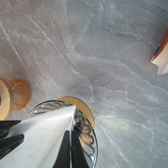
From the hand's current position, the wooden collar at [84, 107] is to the right.
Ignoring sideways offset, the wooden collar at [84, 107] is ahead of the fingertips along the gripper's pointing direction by 0.076 m.
